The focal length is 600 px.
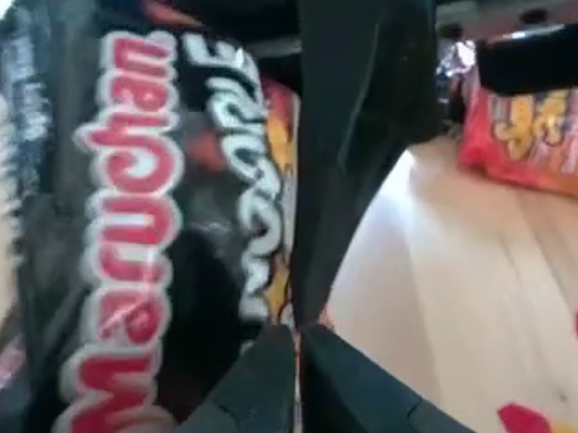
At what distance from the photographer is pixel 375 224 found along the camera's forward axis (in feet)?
1.155

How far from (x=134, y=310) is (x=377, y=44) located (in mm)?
88

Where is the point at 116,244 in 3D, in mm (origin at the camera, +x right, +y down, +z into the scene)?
(-32, 5, 106)

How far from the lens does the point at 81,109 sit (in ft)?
0.365

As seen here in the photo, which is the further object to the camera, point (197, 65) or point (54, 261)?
point (197, 65)

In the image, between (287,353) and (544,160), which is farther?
(544,160)

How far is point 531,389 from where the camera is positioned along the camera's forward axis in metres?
0.283

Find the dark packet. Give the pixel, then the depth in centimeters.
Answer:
(133, 221), 10.7 centimeters

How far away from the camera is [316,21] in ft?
0.502

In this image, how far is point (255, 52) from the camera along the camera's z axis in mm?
180

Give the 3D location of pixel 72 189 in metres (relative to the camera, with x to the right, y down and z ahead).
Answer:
(-0.040, -0.005, 0.106)

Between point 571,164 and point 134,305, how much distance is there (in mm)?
409

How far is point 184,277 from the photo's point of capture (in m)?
0.108

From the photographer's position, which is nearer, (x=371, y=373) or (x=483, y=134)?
(x=371, y=373)

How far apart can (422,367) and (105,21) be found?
0.694 ft

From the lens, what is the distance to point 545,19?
6.43 inches

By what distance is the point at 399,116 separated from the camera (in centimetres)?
16.8
